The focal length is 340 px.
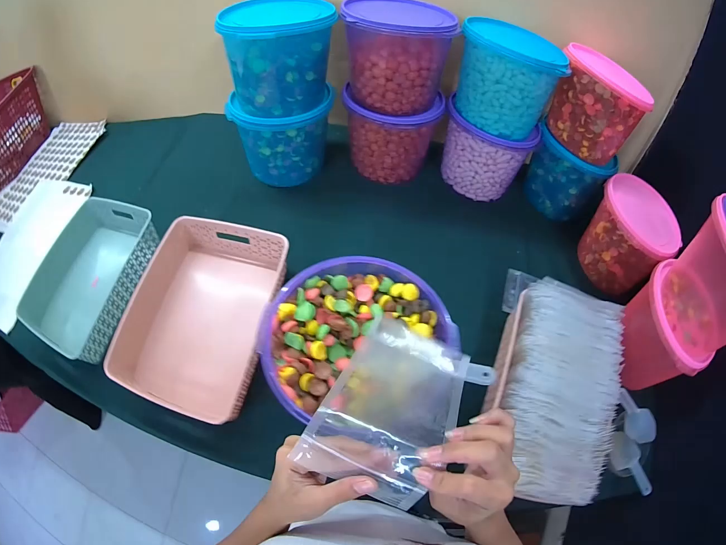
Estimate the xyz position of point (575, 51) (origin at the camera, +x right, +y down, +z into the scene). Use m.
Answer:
(0.415, -0.403, 0.448)

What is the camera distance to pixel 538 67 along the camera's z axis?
435 millimetres

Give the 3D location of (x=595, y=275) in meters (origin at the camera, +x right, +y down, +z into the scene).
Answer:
(0.508, 0.011, 0.619)

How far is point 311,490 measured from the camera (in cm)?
20.6

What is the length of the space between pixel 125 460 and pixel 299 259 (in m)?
1.225

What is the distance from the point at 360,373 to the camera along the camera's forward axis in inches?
14.92

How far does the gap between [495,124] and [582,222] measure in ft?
1.076

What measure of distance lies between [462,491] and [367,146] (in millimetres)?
617

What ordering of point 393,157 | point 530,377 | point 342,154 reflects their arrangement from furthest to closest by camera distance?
point 342,154
point 393,157
point 530,377

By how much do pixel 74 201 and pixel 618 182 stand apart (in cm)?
129.7

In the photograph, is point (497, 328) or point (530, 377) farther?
point (497, 328)

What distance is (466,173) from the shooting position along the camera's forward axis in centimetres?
67.6

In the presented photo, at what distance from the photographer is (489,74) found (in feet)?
1.582

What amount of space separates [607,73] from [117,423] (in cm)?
177.0

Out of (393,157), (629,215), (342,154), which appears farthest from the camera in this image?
(342,154)

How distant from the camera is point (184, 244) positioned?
58.7 centimetres

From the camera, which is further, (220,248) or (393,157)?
(393,157)

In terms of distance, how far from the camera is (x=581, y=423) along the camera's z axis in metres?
0.389

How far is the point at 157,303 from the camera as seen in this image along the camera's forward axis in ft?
1.794

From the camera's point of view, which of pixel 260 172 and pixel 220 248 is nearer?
pixel 220 248

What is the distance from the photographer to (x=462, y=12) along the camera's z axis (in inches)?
21.02

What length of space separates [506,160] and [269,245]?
480 mm

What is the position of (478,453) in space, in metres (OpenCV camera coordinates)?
(0.076, 0.116, 0.189)
